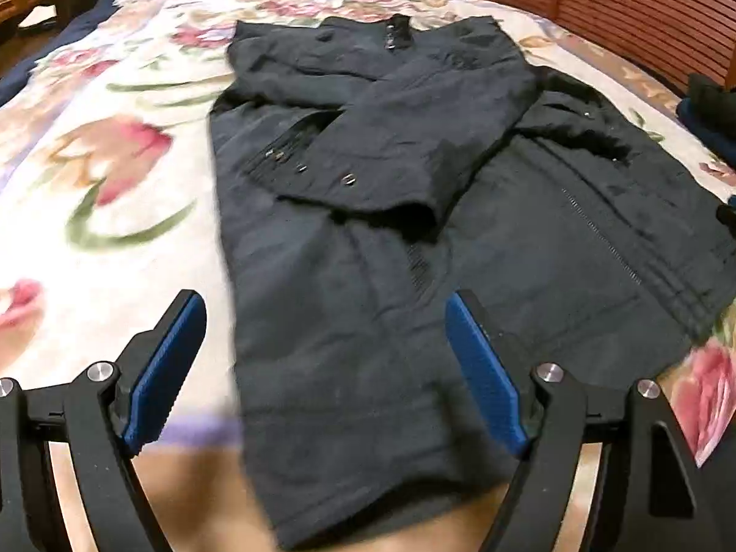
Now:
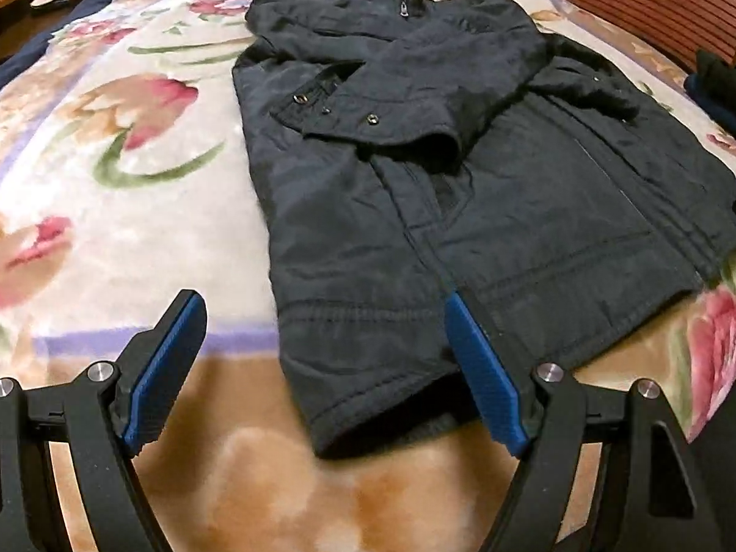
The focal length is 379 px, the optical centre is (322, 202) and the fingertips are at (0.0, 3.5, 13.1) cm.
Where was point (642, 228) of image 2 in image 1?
[629, 293]
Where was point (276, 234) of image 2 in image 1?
[240, 322]
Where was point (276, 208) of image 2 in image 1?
[242, 290]
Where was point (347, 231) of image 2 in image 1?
[315, 316]
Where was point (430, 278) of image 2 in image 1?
[399, 371]
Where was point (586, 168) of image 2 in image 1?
[573, 226]
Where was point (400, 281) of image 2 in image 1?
[367, 378]
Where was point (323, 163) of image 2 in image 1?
[294, 233]
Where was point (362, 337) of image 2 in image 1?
[323, 445]
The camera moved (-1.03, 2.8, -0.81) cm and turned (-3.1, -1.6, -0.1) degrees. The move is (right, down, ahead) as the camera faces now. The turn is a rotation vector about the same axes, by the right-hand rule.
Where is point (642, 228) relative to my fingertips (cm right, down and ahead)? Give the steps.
In image 1: (629, 293)
Lens distortion: too large to triangulate
Depth by eye ≈ 17.2 cm
Right of the camera ≈ 19.8 cm
Down from the camera ≈ 1.6 cm
From the fingertips = (right, down, depth) - fingertips = (19.8, 1.6, 17.2) - (0.0, 3.5, 13.1) = (19.8, -1.9, 4.1) cm
If I closed now, would that point be between the fingertips? no
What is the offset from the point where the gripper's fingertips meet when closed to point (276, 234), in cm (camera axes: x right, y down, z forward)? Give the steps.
In image 1: (240, 322)
Lens distortion: too large to triangulate
Depth by eye ≈ 16.4 cm
Right of the camera = (x - centre x) * depth / focal length = (276 - 322) * 16.4 / 379 = -2.0 cm
Down from the camera = (y - centre y) * depth / focal length = (234 - 202) * 16.4 / 379 = 1.4 cm
From the fingertips = (right, down, depth) - fingertips = (-2.0, 1.4, 16.4) - (0.0, 3.5, 13.1) = (-2.0, -2.1, 3.3) cm
If I closed now, would that point be between the fingertips? no
